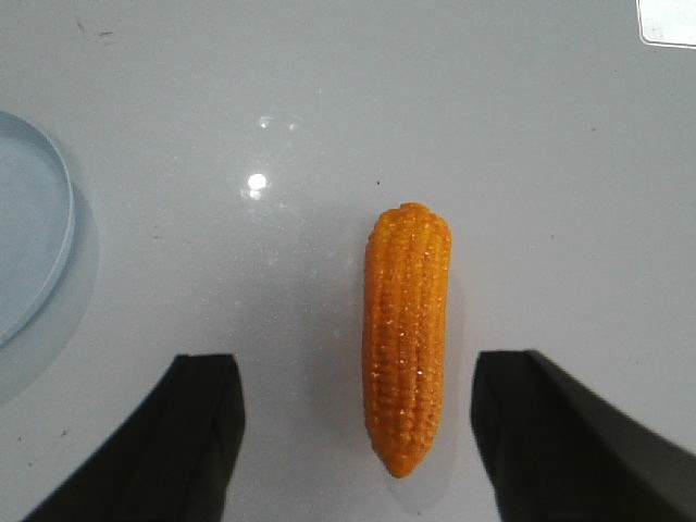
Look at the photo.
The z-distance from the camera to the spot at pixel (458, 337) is 12in.
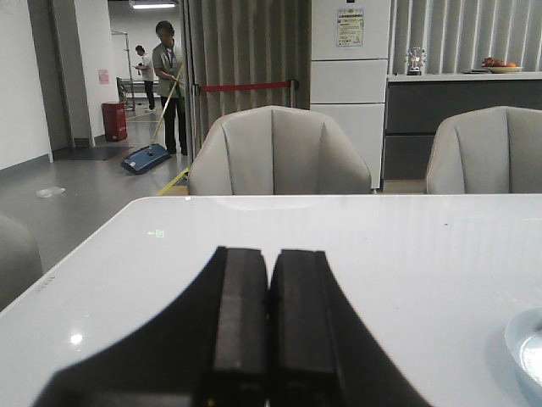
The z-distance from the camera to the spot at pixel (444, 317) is 19in.
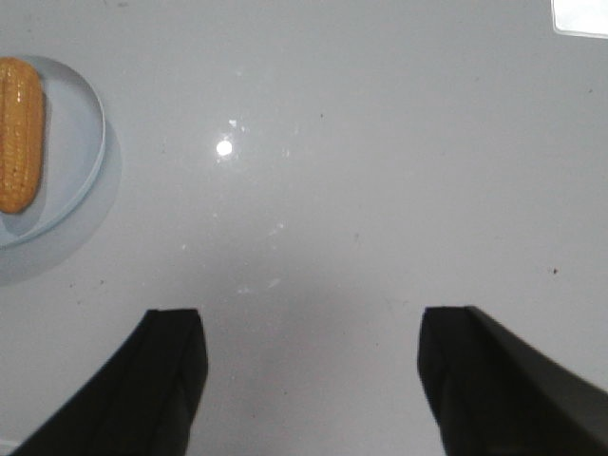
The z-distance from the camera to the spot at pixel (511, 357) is 3in.
